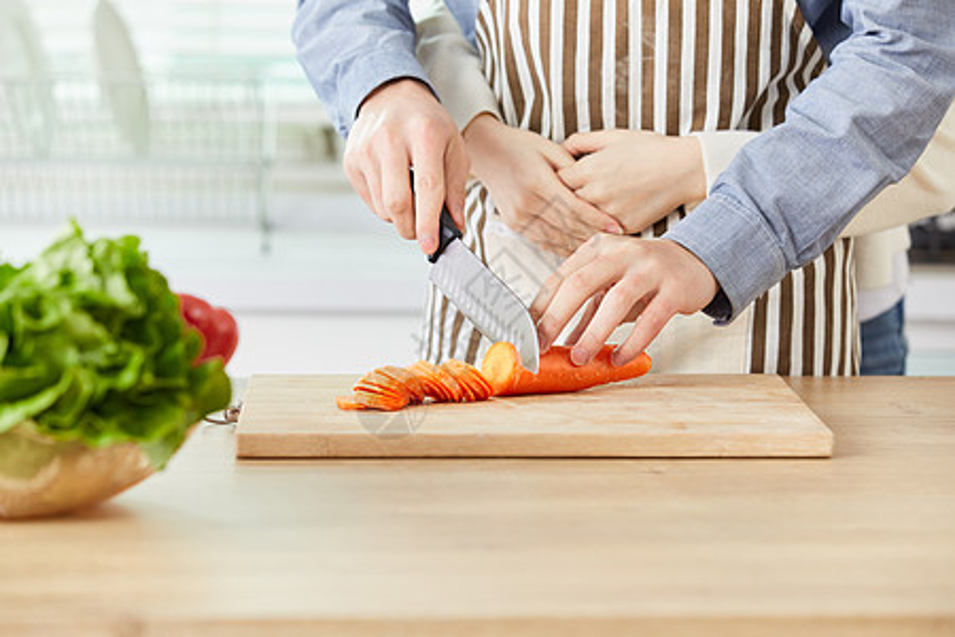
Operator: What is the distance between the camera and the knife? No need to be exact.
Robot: About 4 ft from the camera.
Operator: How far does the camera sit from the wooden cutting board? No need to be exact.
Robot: 4 ft, roughly.
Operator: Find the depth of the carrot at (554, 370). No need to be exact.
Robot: Close to 4 ft.
